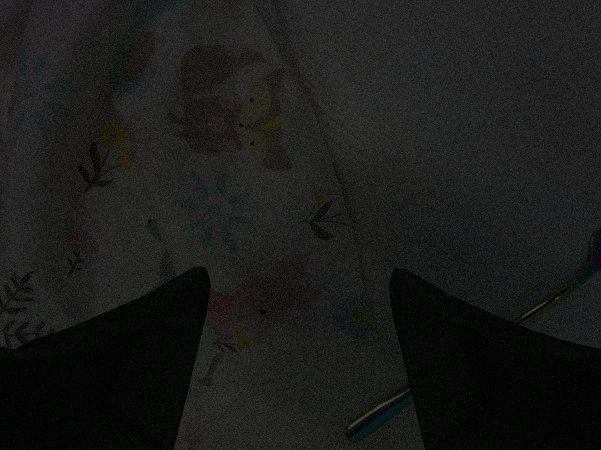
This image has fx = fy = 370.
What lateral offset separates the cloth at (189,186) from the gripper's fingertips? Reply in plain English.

About 5.9 centimeters to the left.

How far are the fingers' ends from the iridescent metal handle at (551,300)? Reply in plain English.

About 12.9 centimeters.

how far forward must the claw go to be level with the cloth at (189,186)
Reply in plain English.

Around 6.3 centimeters forward.

